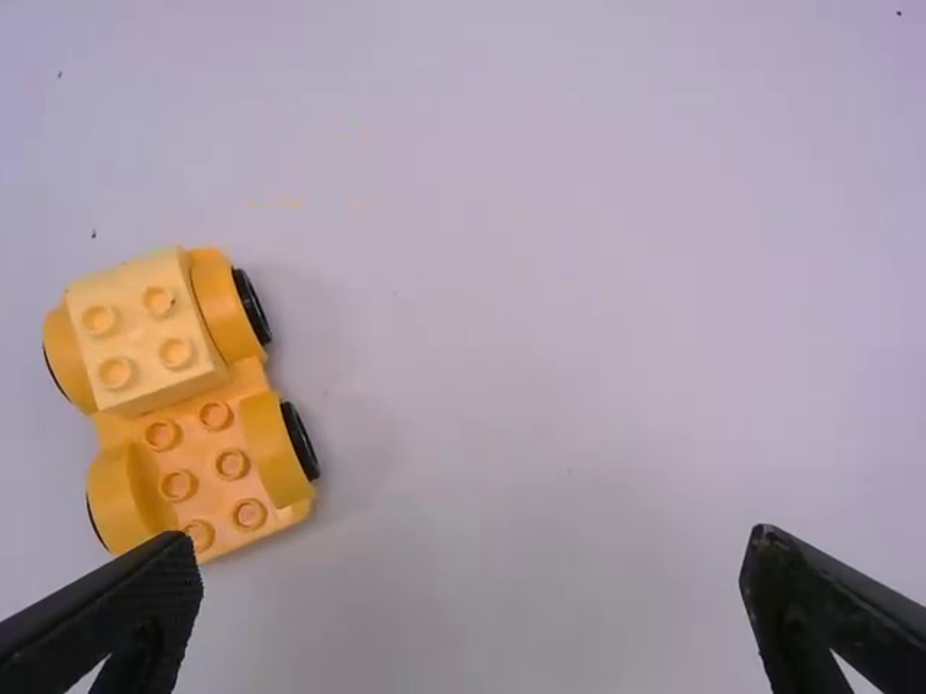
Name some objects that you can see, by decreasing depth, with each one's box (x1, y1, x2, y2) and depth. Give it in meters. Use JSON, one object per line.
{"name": "orange toy car", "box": [43, 247, 318, 561], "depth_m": 0.156}
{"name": "yellow toy block", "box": [65, 249, 227, 415], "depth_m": 0.156}

